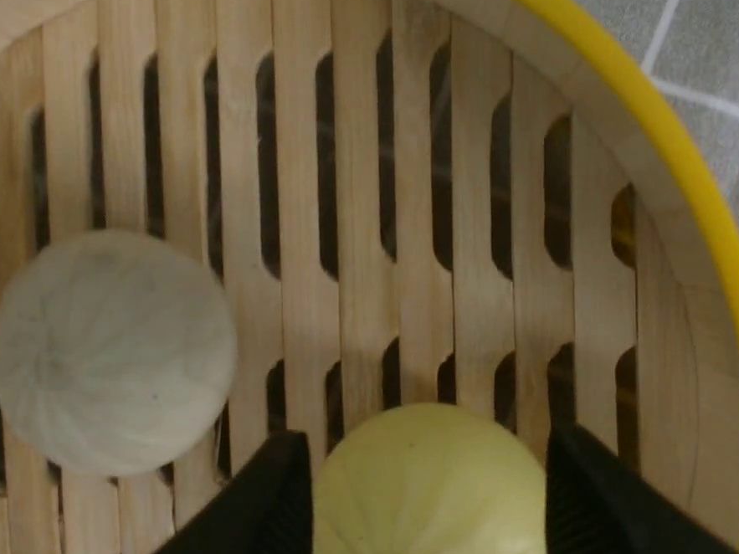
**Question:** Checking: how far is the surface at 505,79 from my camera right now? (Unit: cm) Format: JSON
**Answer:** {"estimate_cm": 18.2}

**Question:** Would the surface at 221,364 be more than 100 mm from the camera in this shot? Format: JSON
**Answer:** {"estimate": true}

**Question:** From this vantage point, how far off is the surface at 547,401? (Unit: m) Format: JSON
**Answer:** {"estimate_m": 0.182}

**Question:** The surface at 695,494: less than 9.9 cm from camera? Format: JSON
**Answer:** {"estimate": false}

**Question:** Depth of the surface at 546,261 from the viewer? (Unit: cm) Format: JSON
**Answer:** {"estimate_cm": 18.0}

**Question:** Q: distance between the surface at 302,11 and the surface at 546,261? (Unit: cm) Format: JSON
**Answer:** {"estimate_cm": 8.3}

